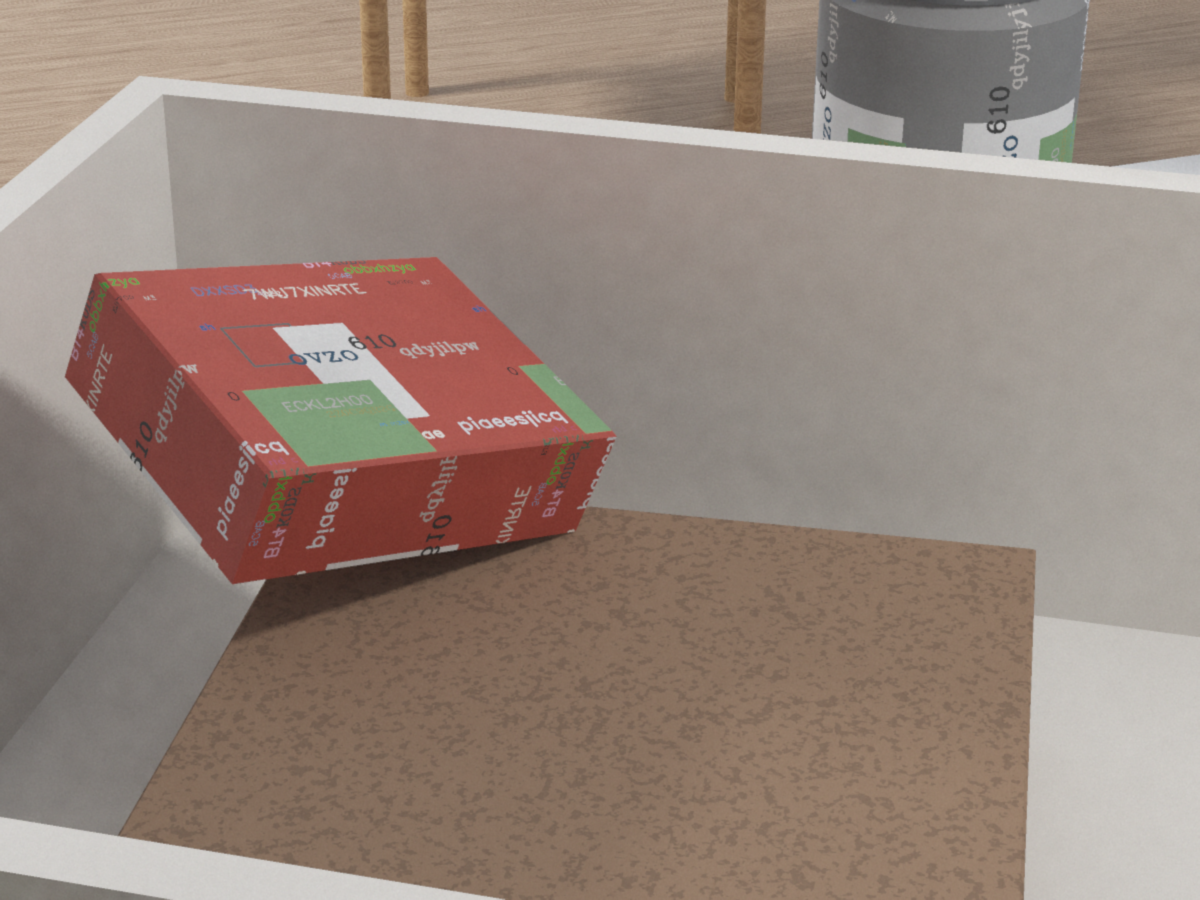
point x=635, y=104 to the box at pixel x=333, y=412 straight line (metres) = 2.36
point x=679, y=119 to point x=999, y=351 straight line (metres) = 2.23
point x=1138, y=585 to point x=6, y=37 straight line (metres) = 2.63
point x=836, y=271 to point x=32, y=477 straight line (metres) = 0.19
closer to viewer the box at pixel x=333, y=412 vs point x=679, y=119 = box at pixel x=333, y=412
